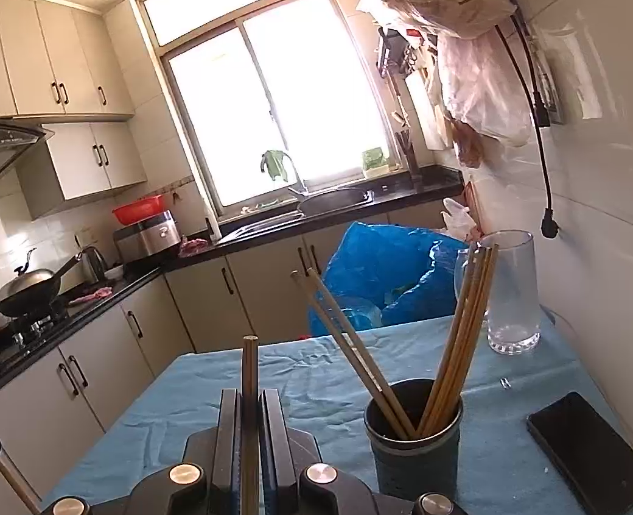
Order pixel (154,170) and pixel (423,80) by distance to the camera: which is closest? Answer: Of pixel (154,170) and pixel (423,80), nearest the camera position is pixel (423,80).
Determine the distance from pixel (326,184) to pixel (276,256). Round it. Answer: Straight-line distance, pixel (326,184) to pixel (276,256): 71 cm.
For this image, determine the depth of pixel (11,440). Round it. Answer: The picture puts pixel (11,440) at a depth of 71 cm.
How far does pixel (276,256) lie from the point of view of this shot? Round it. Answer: From the lens, pixel (276,256) is about 162 cm away.
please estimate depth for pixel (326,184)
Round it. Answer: From the look of it, pixel (326,184) is 215 cm from the camera.
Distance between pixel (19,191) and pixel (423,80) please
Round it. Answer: The 3D distance between pixel (19,191) and pixel (423,80) comes to 200 cm.
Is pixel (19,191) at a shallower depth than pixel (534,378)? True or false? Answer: False
